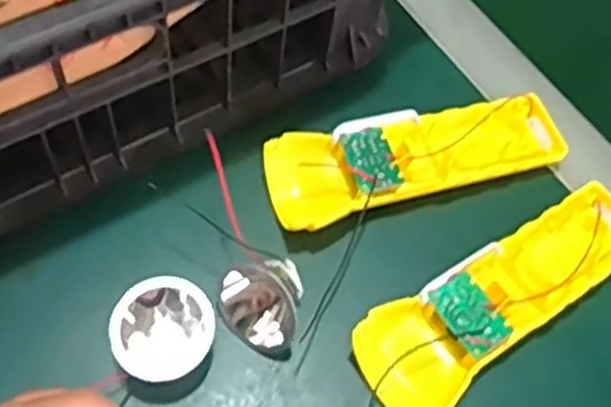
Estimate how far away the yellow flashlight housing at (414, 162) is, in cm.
41.5
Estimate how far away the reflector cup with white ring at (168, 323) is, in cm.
35.0
